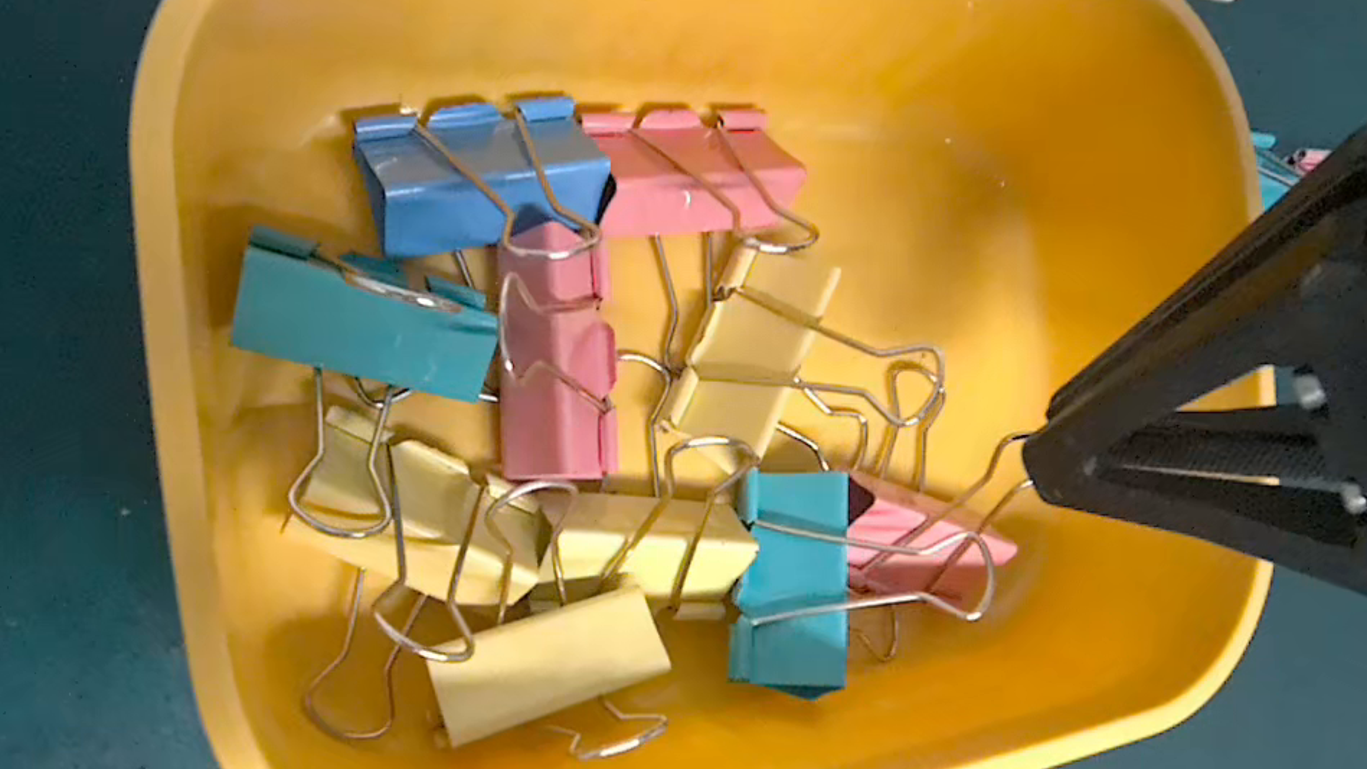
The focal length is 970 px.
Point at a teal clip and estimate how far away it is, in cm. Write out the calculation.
Position in the image: (332, 311)
Edges: (241, 284), (495, 355)
Apparent span = sqrt((495 - 241)^2 + (355 - 284)^2) = 264 px
True span: about 4.9 cm
Distance from the camera = focal length * true span / apparent span = 970 * 4.9 / 264 = 18.0 cm
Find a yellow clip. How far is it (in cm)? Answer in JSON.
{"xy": [437, 486], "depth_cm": 20.2}
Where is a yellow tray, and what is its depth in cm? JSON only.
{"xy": [994, 82], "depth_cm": 24.5}
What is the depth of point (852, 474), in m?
0.25
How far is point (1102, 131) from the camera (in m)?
0.25
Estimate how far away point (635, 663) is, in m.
0.21
